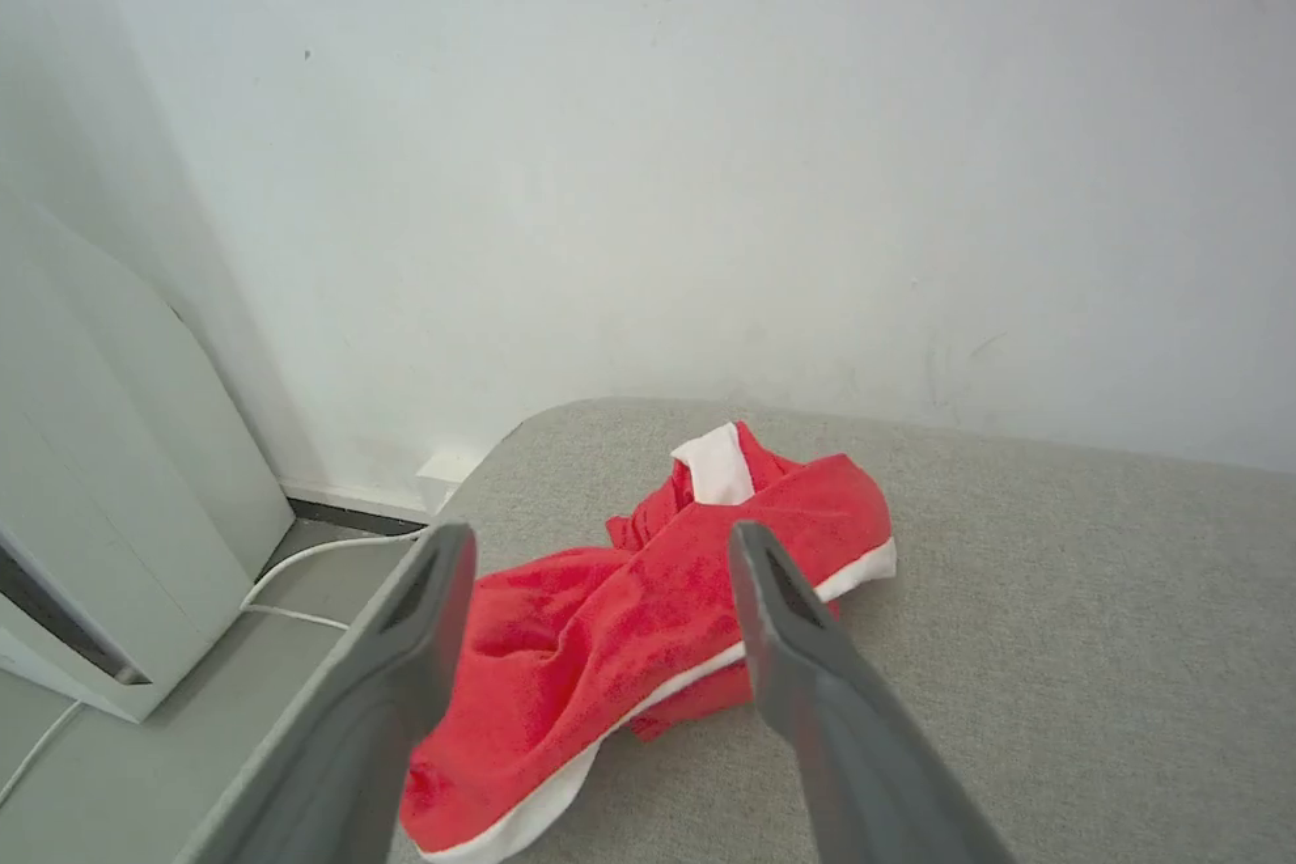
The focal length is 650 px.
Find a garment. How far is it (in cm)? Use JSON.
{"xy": [604, 649], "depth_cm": 20.2}
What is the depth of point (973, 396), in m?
0.526
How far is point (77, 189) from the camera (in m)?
0.715
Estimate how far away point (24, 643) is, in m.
0.584
